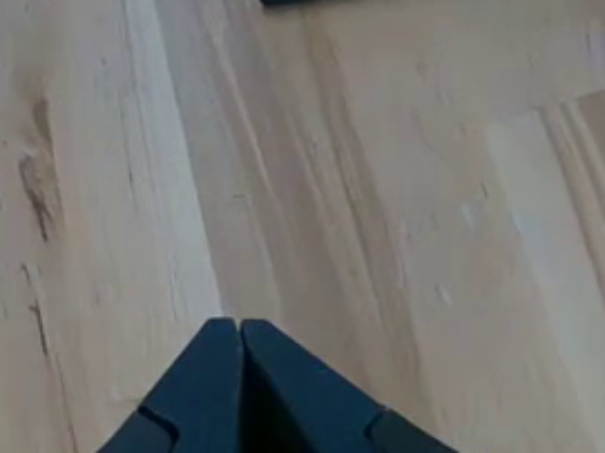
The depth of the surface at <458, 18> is 9.2 inches.
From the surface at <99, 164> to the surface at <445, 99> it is 4.3 inches.
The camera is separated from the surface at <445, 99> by 8.9 inches.
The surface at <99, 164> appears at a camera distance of 8.9 inches.
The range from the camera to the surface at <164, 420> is 2.8 inches.
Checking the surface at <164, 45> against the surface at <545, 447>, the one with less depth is the surface at <545, 447>.
